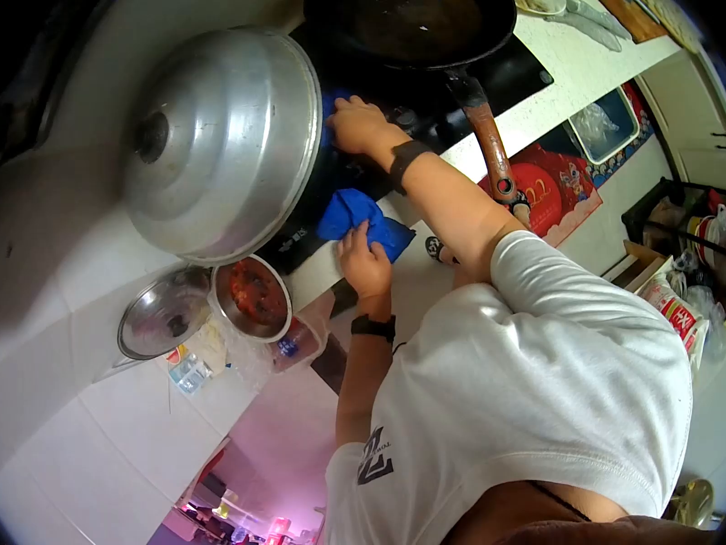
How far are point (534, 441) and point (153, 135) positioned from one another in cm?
47.4

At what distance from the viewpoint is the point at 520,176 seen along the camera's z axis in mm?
1117

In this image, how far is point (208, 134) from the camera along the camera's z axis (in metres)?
0.252

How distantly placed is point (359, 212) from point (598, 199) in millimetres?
1409

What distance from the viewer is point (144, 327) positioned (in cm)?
44.3

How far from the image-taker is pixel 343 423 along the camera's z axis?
382mm

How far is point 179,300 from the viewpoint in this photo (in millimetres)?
494

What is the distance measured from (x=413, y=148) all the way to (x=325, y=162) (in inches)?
11.42

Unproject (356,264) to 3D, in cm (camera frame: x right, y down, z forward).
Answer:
(-1.1, -1.4, 47.4)

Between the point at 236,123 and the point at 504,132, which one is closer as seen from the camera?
the point at 236,123

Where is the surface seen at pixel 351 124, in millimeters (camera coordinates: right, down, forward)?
(-16, -213, 363)

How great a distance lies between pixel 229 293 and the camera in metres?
0.614

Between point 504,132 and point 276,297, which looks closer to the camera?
point 504,132

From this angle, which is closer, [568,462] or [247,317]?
[568,462]

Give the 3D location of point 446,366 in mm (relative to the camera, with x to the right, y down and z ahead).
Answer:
(74, 82, 231)

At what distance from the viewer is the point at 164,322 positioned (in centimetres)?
48.4

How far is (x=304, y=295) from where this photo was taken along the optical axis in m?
0.623

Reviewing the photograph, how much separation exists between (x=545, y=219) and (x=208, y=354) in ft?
4.957

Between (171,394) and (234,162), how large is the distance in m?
0.773

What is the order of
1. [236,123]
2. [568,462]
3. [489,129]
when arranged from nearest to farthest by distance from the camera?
[568,462] → [236,123] → [489,129]

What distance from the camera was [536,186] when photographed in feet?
3.659

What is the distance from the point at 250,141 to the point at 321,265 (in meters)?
0.357

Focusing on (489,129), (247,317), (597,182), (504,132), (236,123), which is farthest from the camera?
(597,182)
